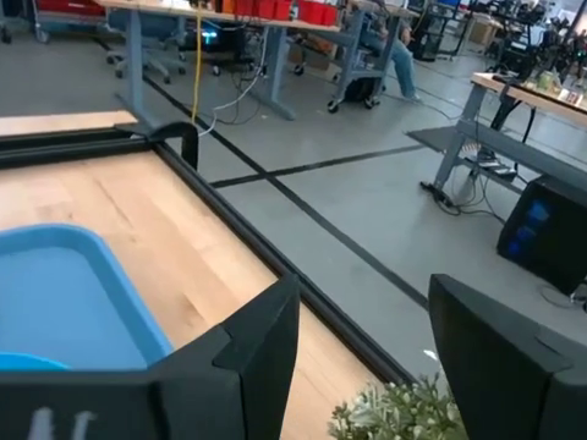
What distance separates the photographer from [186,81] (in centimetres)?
348.2

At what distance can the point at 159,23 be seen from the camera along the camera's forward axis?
10.804 ft

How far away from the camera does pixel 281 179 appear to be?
2392mm

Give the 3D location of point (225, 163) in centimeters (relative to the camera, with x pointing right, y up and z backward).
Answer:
(-40.3, 34.2, -242.5)

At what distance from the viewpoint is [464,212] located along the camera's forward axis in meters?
2.49

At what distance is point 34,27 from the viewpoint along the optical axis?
3.63 m

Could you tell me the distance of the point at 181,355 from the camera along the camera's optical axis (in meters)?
0.06

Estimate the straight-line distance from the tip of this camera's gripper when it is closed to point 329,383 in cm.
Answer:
31.7

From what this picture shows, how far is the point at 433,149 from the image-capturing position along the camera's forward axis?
3295mm

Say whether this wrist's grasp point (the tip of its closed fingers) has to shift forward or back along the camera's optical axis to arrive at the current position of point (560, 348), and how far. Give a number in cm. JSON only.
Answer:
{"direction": "back", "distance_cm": 4.7}

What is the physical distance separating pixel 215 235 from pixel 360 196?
1.93m

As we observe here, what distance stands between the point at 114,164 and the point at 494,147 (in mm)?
2332

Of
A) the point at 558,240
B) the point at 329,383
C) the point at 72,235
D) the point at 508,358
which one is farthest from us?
the point at 558,240

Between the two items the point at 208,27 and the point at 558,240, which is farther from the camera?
the point at 208,27

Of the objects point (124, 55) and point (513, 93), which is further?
point (124, 55)

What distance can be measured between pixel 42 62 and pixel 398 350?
3.34m

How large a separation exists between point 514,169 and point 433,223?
850mm

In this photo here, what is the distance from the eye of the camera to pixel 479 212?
252.8 centimetres

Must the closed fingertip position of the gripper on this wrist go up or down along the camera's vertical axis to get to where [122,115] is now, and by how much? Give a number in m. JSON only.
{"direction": "up", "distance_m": 0.225}

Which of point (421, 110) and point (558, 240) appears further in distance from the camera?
point (421, 110)

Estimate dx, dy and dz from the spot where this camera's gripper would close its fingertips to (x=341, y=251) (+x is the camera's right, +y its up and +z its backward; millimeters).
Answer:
(220, -133, -1809)

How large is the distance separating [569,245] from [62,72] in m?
3.57

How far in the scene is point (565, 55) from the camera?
2343mm

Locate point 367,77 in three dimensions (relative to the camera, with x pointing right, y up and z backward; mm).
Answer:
(694, 1325, -3636)

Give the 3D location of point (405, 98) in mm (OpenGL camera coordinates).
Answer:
(1269, 1374, -4381)

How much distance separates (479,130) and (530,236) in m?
0.78

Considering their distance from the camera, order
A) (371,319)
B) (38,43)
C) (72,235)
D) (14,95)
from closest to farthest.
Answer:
(72,235) < (371,319) < (14,95) < (38,43)
